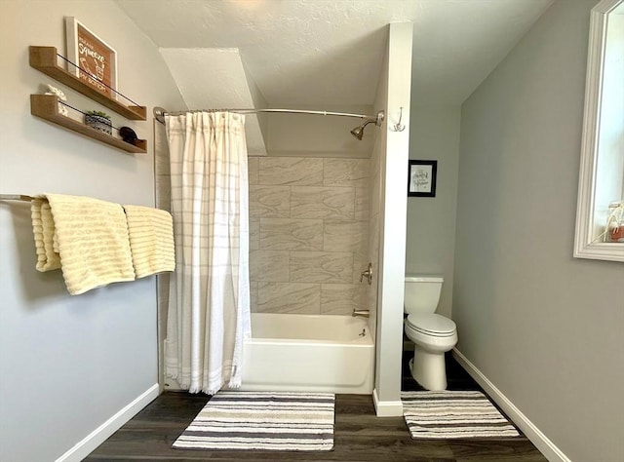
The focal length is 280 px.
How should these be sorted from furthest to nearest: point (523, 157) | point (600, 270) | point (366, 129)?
point (366, 129), point (523, 157), point (600, 270)

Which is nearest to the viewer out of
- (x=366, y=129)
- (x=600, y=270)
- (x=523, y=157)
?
(x=600, y=270)

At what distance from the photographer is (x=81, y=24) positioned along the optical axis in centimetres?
124

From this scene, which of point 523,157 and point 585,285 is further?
point 523,157

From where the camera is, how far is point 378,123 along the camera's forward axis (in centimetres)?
182

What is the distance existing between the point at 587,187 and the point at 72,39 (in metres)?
2.36

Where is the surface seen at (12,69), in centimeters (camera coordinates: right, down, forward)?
(-112, -60, 103)

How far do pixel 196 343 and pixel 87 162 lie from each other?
118cm

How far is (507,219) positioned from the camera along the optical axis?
5.81ft

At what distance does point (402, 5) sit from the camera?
1444 mm

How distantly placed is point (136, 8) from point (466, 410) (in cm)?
303

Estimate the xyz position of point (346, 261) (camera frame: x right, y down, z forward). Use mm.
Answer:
(325, 289, 2604)

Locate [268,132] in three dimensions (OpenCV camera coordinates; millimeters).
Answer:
(-404, -922, 2582)

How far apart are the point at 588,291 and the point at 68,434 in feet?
7.96

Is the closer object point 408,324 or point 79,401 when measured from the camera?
point 79,401

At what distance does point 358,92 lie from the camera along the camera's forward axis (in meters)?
2.34

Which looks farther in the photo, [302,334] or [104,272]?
[302,334]

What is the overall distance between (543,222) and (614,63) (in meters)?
0.74

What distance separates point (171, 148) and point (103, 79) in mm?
473

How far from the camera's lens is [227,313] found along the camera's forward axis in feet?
5.95

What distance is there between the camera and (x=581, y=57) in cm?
128

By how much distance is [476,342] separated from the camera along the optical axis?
2129 millimetres

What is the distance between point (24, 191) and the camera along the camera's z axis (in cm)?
108
